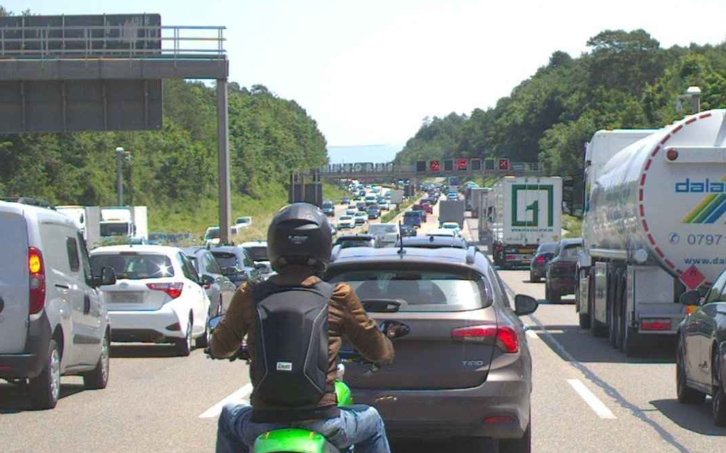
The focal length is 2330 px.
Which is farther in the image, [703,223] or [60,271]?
[703,223]

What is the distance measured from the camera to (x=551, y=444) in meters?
17.6

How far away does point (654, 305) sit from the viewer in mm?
30467

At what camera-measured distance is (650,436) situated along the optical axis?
18.4m

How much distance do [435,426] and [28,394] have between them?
23.0 ft

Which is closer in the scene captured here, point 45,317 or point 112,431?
point 112,431

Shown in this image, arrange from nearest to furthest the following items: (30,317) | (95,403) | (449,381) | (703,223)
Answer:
(449,381)
(30,317)
(95,403)
(703,223)

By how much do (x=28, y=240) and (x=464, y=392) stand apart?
22.8 ft

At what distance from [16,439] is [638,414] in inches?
225

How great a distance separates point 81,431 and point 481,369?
16.0 ft

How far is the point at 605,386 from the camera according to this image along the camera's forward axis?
25204 mm

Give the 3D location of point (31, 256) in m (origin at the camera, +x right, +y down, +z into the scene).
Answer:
(-2.91, 0.26, 20.63)

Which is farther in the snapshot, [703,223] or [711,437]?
[703,223]

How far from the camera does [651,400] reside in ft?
73.9

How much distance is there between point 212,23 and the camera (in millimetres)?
80084

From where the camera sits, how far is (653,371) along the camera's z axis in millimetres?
27913

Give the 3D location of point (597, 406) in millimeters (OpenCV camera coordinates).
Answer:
(2202, 1678, 21792)

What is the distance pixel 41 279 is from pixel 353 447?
11448 mm

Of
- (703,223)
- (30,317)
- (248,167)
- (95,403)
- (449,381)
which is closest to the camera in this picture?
(449,381)

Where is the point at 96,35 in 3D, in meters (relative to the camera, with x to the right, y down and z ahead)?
(-9.09, -6.50, 80.37)

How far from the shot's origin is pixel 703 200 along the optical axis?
30.5m

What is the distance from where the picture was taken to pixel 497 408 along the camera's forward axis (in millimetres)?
14730

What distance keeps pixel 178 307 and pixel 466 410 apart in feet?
54.9
